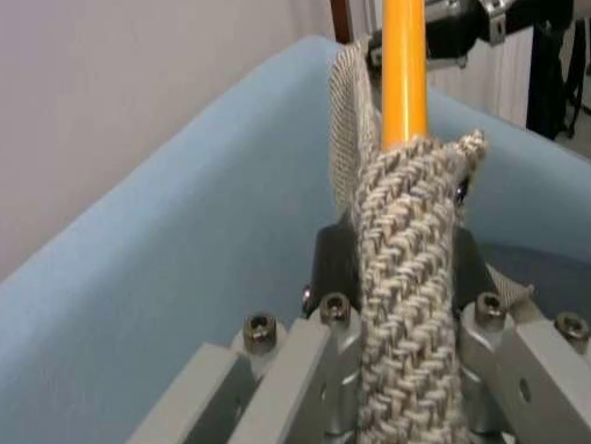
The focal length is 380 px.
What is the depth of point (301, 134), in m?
0.722
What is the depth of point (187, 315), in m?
0.535
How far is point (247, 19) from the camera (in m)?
0.771
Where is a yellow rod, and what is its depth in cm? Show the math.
Location: (404, 43)
Endpoints: (383, 47), (425, 47)
Size in the image = 425 - 383 = 42 px
Real size ~ 1.6 cm
Depth = focal length * real size / size in the image = 380 * 1.6 / 42 = 14.5 cm
